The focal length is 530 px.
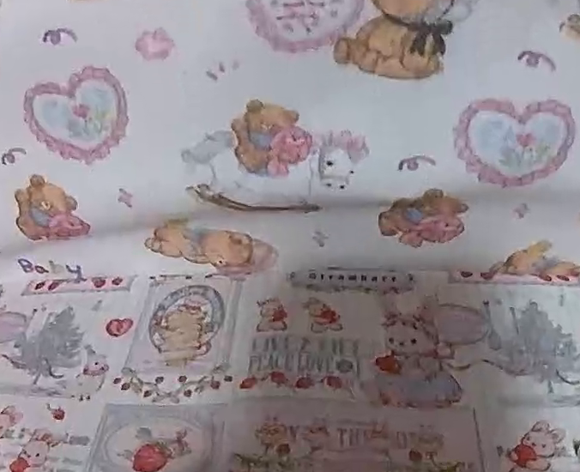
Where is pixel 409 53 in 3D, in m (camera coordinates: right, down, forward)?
(0.030, -0.051, 0.135)

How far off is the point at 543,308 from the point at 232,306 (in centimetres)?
11.1

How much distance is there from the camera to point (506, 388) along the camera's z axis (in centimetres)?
14.8

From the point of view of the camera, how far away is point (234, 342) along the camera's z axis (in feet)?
0.556

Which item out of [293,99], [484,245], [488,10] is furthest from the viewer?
[484,245]

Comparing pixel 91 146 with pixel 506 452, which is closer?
pixel 506 452

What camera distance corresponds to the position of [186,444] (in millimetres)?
141

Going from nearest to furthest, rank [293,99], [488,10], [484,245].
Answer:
[488,10], [293,99], [484,245]

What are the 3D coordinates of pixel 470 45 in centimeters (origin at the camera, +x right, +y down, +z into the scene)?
(4.6, -5.4, 13.1)

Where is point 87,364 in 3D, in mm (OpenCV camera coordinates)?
(-72, 41, 171)

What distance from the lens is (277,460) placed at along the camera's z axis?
0.438 feet

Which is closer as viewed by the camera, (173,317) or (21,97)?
(21,97)

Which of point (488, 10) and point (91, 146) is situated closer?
point (488, 10)

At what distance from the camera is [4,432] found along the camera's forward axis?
15.0 centimetres

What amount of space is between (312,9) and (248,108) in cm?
3.4

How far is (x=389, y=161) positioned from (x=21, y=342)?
5.85 inches

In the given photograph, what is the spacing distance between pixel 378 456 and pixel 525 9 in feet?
0.423

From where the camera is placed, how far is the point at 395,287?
0.602ft

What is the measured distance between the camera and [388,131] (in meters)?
0.151

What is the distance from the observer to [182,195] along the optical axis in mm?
169

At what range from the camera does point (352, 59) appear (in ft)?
0.451

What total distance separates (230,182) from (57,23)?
0.246 feet

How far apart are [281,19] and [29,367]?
0.466 feet
